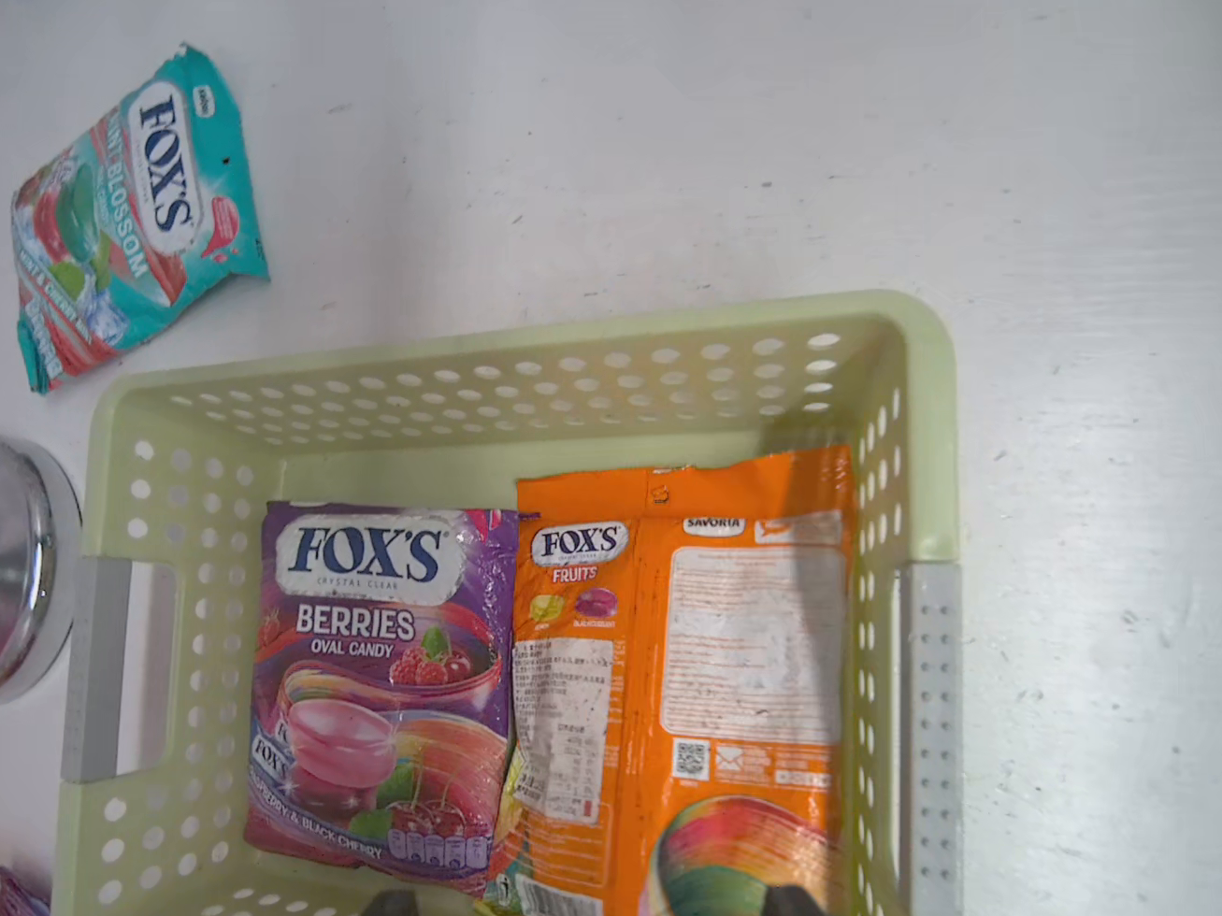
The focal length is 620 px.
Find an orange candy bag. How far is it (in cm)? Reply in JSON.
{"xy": [682, 571], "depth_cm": 22.8}
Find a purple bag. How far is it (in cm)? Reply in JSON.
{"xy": [383, 641], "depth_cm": 25.6}
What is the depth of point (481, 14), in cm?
29.5
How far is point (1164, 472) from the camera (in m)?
0.203
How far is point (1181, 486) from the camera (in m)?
0.201
